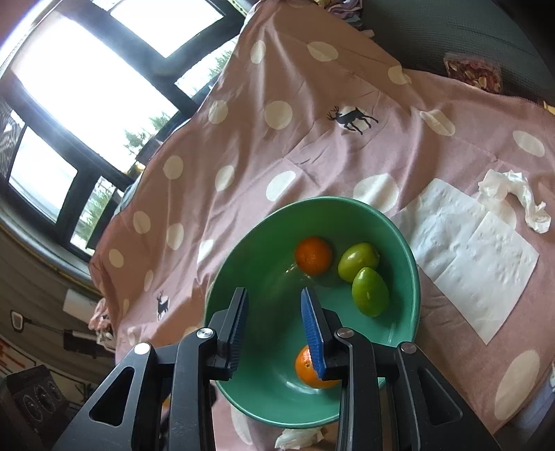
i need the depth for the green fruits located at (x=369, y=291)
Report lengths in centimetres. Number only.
16.2
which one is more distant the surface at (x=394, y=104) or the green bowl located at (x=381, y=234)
surface at (x=394, y=104)
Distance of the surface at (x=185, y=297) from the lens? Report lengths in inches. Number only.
13.4
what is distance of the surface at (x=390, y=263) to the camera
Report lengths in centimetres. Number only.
17.2
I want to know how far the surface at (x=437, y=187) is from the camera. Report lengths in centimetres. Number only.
20.1
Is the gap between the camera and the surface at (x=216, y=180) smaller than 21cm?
no
